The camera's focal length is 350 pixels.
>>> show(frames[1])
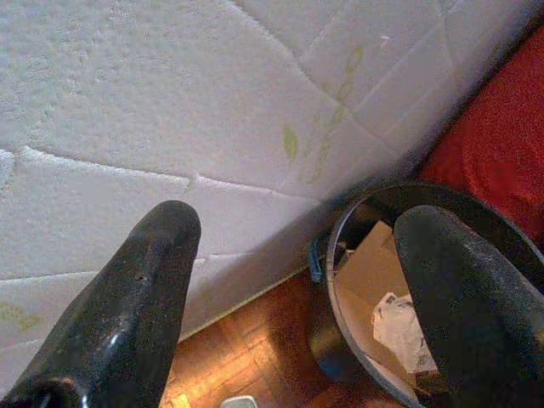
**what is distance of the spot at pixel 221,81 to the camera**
176 millimeters

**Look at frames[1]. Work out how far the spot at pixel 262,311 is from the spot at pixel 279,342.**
59 millimeters

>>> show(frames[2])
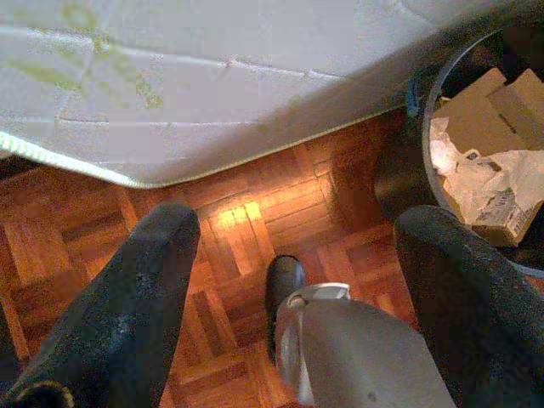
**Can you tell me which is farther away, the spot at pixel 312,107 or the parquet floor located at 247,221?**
the parquet floor located at 247,221

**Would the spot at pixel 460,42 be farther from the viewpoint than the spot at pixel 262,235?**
no

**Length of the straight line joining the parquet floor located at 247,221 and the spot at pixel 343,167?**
203 millimeters

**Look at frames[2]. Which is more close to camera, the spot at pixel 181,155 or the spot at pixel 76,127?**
the spot at pixel 76,127

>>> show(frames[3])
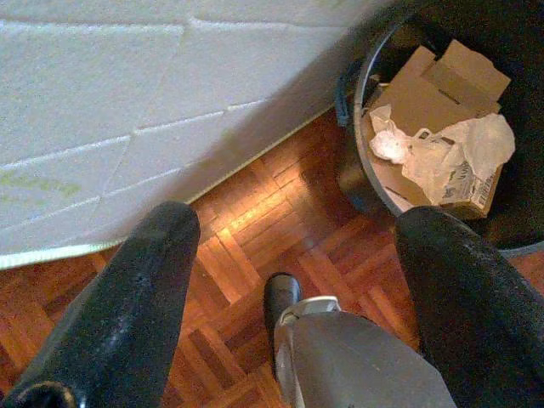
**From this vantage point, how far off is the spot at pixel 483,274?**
68 millimeters

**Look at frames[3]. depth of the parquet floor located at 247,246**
630 millimeters

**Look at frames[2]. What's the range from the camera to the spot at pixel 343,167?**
639 millimeters

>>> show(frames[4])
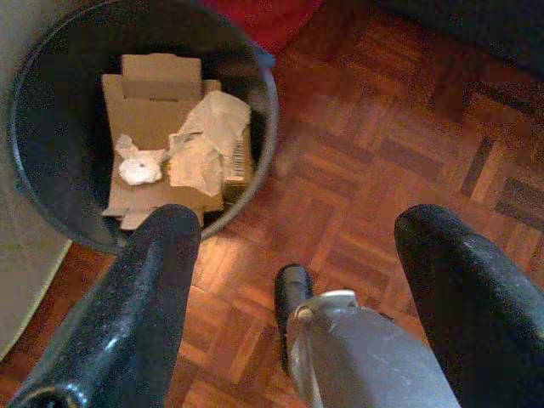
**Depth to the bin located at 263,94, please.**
418 millimeters

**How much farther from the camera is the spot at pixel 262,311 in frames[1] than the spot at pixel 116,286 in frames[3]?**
548 millimeters

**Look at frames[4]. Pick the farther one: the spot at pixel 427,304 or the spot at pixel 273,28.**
the spot at pixel 273,28

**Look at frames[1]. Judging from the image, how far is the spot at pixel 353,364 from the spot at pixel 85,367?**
326 millimeters

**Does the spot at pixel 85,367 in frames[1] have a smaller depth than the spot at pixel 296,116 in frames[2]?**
yes

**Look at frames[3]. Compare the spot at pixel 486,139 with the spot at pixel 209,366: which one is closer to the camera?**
the spot at pixel 486,139

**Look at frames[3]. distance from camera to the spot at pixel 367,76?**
378 millimeters

